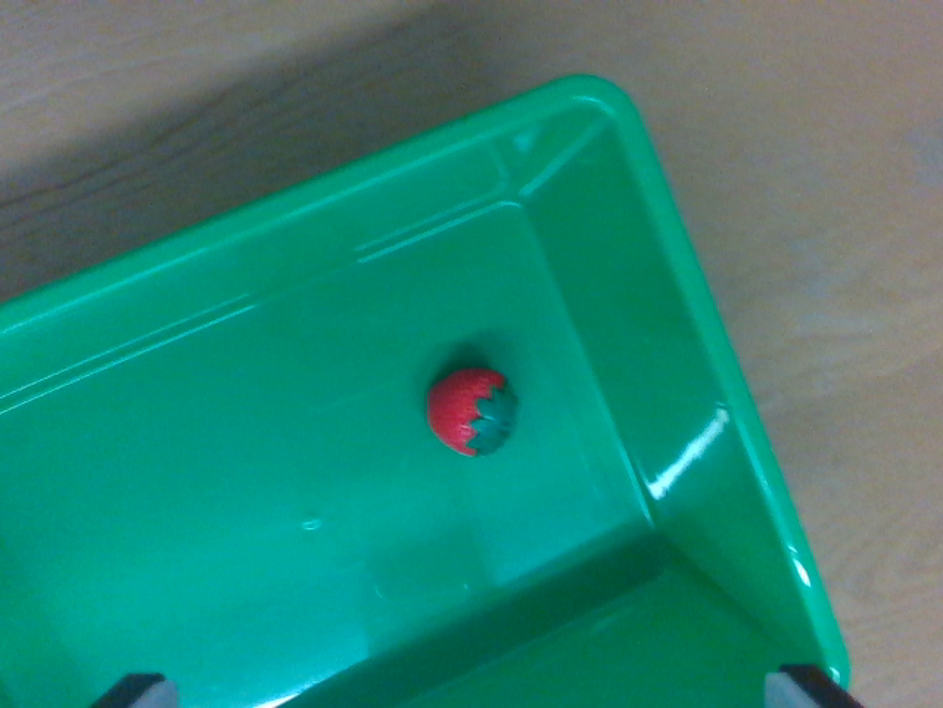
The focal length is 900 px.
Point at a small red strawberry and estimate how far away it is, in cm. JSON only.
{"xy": [472, 412], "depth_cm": 29.4}
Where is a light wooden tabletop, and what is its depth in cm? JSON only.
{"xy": [825, 162], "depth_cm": 31.1}
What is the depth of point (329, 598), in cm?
31.2
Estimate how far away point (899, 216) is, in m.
0.313
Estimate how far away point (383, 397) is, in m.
0.308
